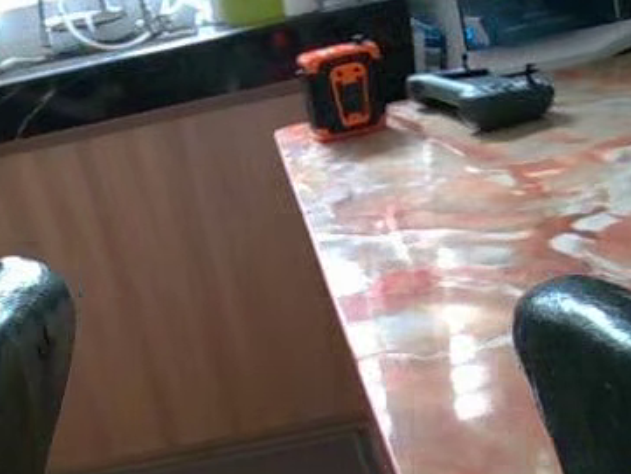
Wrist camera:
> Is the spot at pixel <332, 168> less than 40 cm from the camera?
No.
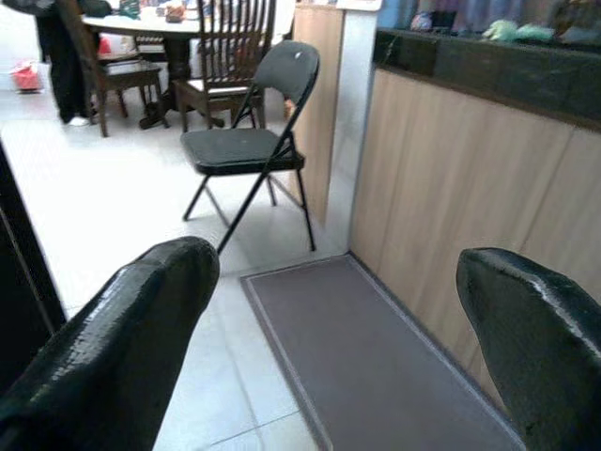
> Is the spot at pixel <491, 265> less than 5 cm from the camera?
No.
